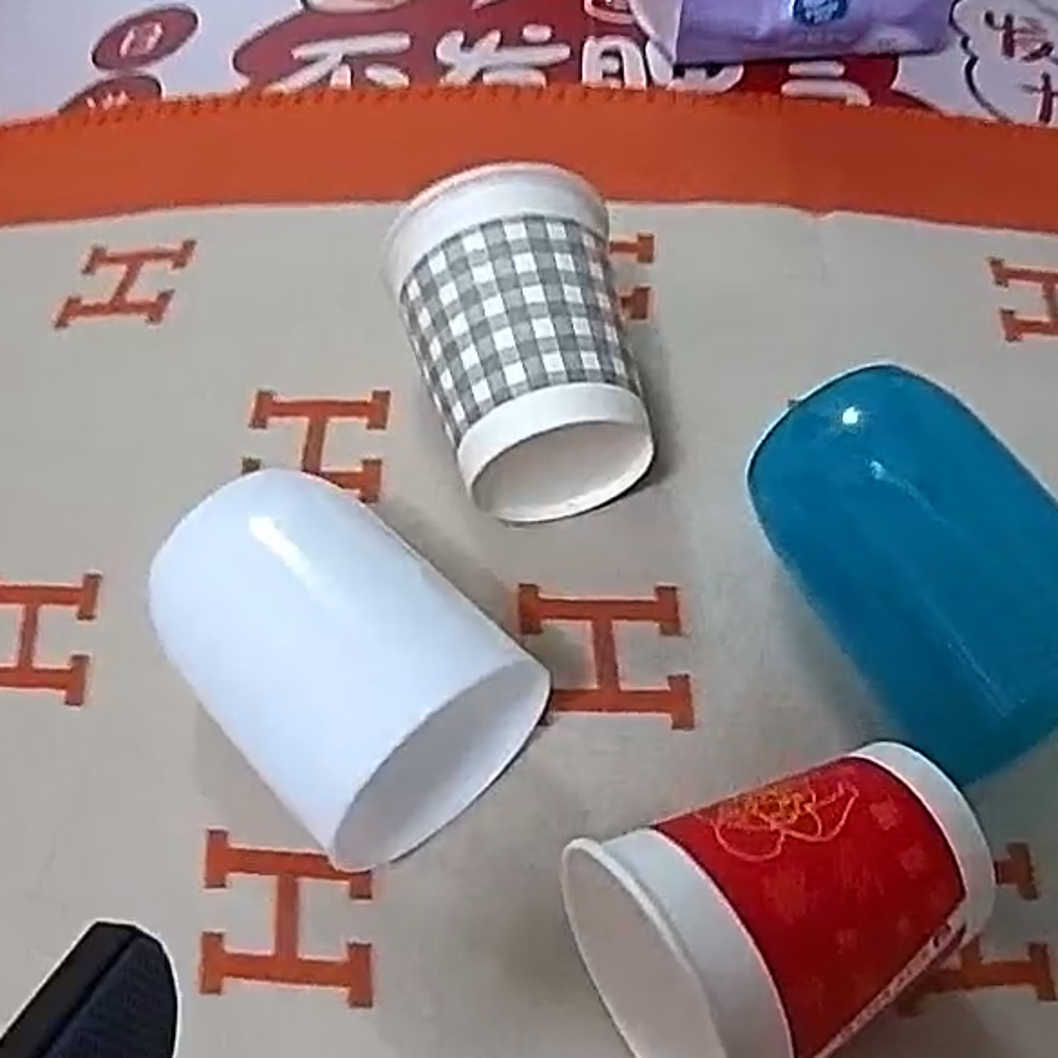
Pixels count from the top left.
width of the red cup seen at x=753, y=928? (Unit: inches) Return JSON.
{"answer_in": 2}

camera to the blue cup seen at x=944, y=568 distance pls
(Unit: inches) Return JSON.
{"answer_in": 10}

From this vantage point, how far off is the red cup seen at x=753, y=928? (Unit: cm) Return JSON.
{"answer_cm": 21}

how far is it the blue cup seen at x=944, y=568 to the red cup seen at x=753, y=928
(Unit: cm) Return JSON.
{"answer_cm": 10}

